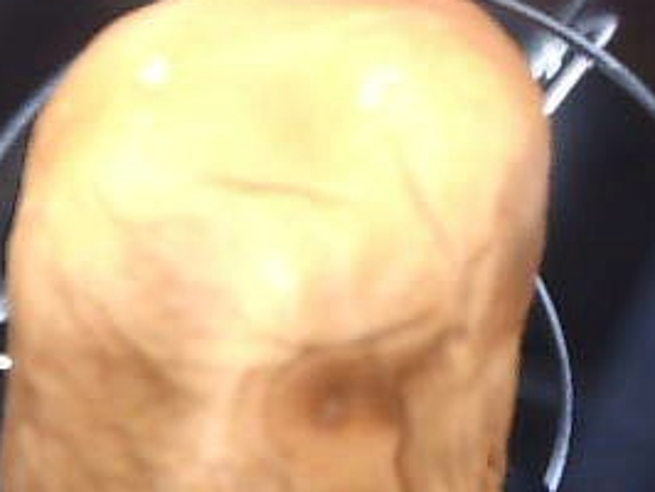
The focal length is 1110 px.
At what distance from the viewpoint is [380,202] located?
3.13 inches

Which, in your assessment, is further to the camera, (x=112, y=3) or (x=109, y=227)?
(x=112, y=3)

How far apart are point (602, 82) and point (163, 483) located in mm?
89

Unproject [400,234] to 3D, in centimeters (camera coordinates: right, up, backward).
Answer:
(0.5, 0.1, -7.9)

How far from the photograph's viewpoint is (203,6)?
0.09 meters

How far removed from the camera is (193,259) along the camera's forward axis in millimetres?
76

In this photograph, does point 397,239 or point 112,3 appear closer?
point 397,239

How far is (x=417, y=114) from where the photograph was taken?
0.269ft

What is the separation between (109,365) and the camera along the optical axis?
0.08m

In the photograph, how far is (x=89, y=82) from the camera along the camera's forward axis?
0.09 metres

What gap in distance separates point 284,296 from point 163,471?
0.050 ft

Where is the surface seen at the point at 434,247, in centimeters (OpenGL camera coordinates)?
(0.8, 0.0, -8.0)

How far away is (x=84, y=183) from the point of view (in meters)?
0.08

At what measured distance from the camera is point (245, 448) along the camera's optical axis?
0.08m

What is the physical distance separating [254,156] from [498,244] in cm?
2.0

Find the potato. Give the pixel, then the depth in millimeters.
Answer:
(269, 407), 77 millimeters
